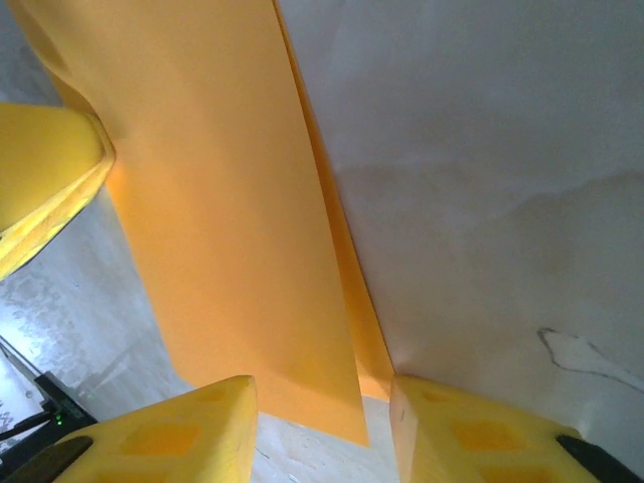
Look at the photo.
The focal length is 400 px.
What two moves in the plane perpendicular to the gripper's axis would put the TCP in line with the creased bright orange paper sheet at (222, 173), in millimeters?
left by 25, then up by 46
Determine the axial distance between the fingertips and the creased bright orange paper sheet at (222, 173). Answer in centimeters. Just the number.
2.6
